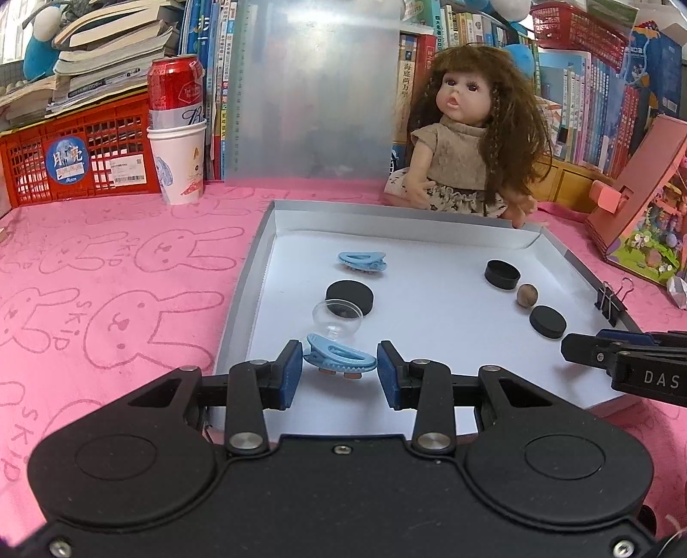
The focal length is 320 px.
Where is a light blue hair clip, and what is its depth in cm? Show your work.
Position in the image: (341, 357)
Opposite edges: (309, 348), (369, 371)
Size in the image = √((369 − 309)² + (371 − 348)²) = 64 px
Physical size ≈ 3.3 cm
Distance = focal length × physical size / size in the image = 320 × 3.3 / 64 = 16.5 cm
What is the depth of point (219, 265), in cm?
25.3
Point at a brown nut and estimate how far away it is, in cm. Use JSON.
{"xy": [526, 295], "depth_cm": 23.3}
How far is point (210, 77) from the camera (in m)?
0.339
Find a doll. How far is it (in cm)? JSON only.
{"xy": [472, 142], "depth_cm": 33.7}
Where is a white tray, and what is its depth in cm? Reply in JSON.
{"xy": [430, 222], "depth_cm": 30.6}
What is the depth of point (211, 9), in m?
0.283
